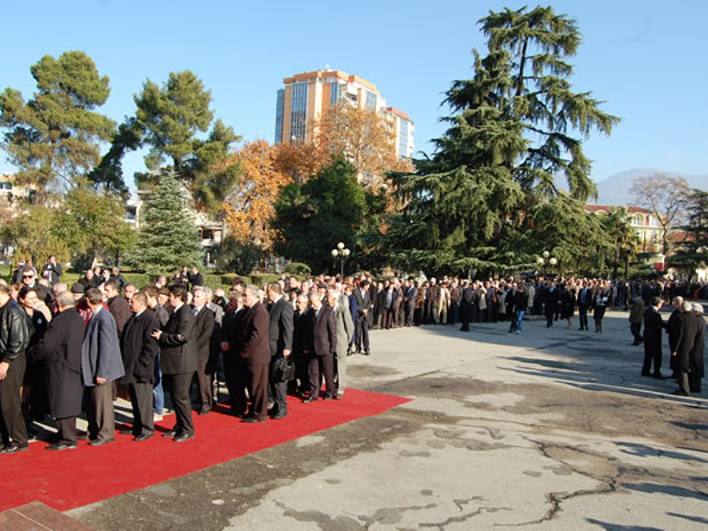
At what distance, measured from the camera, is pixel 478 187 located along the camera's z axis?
94.9ft

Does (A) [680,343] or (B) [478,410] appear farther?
(A) [680,343]

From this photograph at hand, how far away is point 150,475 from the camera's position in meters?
5.58

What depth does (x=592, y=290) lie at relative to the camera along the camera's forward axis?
2529 cm

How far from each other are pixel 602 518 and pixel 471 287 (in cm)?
1651

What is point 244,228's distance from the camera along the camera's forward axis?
45.7m

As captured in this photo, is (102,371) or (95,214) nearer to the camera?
(102,371)

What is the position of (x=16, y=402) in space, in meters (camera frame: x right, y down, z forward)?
(-3.66, 1.48, 6.08)

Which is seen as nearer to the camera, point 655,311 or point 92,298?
point 92,298

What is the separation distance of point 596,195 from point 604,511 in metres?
29.0

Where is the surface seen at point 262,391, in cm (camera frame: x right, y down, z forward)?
(-126, 173, 766)

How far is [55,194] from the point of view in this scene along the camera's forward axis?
42687 millimetres

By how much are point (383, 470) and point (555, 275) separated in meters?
29.0

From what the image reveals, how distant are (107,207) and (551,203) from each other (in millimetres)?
27448

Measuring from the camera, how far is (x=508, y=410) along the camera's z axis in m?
8.82

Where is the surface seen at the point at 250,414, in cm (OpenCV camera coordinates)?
(-145, 208, 781)

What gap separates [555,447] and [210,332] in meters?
4.71

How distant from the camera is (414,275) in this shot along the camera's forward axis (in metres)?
35.5

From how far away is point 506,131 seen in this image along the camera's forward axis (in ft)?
96.8

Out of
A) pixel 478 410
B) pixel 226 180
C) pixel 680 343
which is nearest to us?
pixel 478 410

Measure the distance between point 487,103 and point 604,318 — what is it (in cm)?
1400

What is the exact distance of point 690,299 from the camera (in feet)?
171

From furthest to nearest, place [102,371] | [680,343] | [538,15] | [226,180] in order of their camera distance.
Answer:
[226,180], [538,15], [680,343], [102,371]
